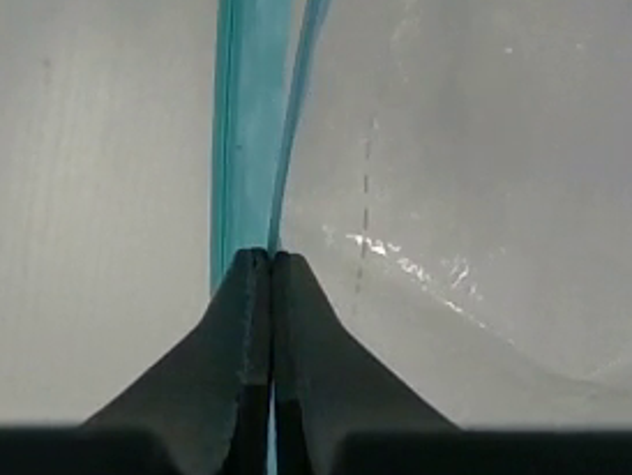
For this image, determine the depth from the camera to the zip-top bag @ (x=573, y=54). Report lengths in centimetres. 26.4
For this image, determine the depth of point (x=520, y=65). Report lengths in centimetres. 26.6
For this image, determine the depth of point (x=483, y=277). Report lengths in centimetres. 29.0
